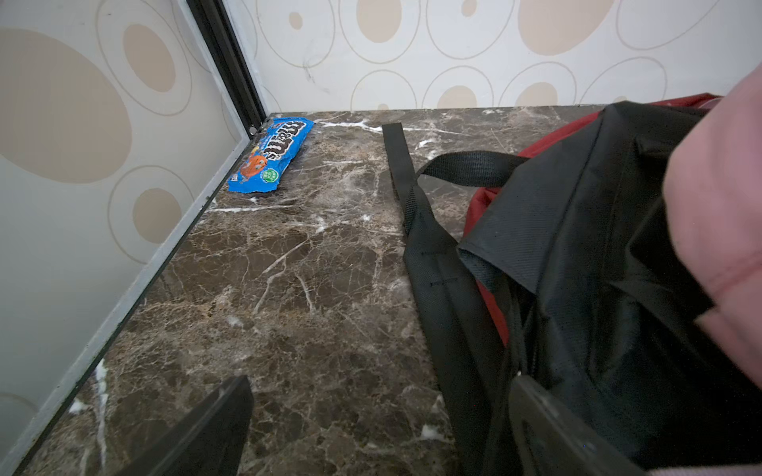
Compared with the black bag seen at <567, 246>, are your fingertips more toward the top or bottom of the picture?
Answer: Bottom.
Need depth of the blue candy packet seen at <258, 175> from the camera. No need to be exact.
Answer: 28 cm.
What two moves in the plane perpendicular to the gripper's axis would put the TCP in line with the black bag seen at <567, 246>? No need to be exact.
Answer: 10 cm to the right; 2 cm up.
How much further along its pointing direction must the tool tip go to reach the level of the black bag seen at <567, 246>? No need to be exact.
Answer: 6 cm.
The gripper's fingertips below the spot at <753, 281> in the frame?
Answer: Yes.
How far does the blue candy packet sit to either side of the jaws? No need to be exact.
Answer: 13 cm to the left.
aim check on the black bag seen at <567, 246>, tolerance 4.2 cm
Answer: No.
